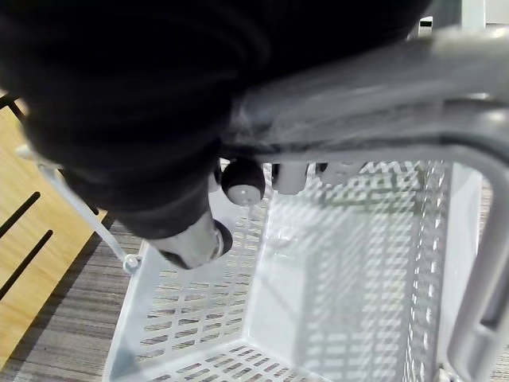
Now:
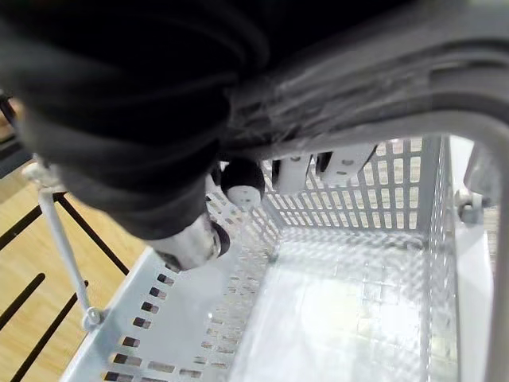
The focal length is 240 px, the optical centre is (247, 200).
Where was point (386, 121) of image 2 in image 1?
on the gripper
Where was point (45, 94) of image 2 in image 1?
on the gripper
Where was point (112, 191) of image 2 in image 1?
on the gripper
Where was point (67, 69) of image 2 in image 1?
on the gripper
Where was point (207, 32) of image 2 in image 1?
on the gripper
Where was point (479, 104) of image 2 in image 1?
on the gripper
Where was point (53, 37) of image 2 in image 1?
on the gripper
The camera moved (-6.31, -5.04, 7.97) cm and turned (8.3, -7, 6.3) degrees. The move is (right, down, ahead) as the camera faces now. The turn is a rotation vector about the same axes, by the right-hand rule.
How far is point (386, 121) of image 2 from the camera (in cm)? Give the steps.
Match in image 1: it moves with the camera, so can't triangulate
Depth by eye ~ 6.1 cm
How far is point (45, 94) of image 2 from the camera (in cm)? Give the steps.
Match in image 1: it moves with the camera, so can't triangulate
Depth by eye ~ 4.7 cm
